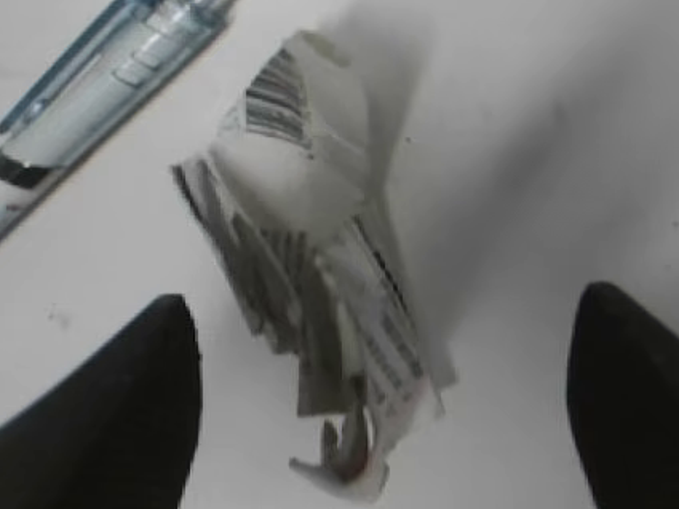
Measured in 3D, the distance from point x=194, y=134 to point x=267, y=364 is 5.3 cm.
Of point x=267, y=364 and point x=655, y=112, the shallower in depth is point x=655, y=112.
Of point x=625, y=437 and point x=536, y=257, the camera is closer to point x=625, y=437.
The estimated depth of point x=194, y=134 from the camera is 15.1 cm.
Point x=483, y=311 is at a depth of 16.2 cm.
